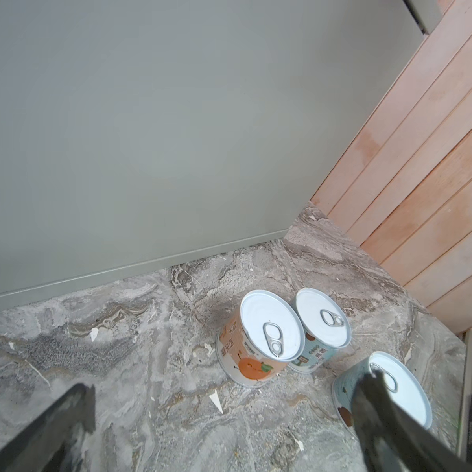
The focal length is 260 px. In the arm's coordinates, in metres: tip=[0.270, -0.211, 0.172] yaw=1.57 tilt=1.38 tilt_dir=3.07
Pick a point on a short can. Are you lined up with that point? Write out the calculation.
Short can: at (404, 389)
Spot straight below the gripper: below the image
Gap right in the image ~ 0.260 m
Gap up in the image ~ 0.088 m
Image right, in the arm's axes = (cos(yaw), sin(yaw)) = (cos(1.57), sin(1.57)) = (0.001, 1.000)
Image up, in the arm's axes = (-sin(yaw), cos(yaw)) = (-1.000, 0.001)
Move = gap right * image right + gap up * image up = 0.260 * (0.001, 1.000) + 0.088 * (-1.000, 0.001) = (-0.088, 0.260) m
Goal = tip + move = (0.270, -0.211) + (-0.088, 0.260) = (0.182, 0.049) m
Length of the move = sqrt((-0.088)**2 + 0.260**2) = 0.274 m
Lined up (within 0.02 m)? 0.274 >= 0.02, so no
